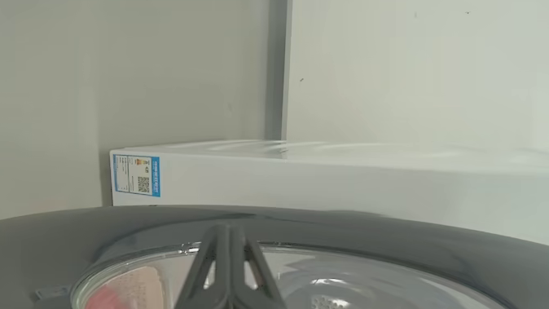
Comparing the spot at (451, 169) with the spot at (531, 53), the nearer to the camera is the spot at (451, 169).
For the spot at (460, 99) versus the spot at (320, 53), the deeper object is the spot at (320, 53).
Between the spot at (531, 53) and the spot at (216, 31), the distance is 24.3 inches.
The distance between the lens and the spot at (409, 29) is 36.6 inches.
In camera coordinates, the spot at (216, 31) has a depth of 35.2 inches.
